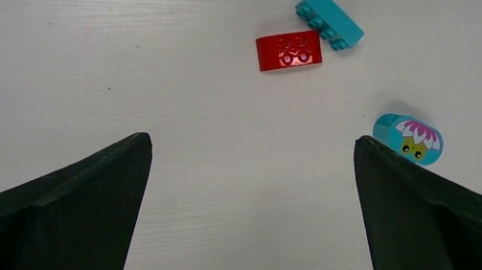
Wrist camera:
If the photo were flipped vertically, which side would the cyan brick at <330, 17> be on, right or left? Right.
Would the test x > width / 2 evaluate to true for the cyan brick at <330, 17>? Yes.
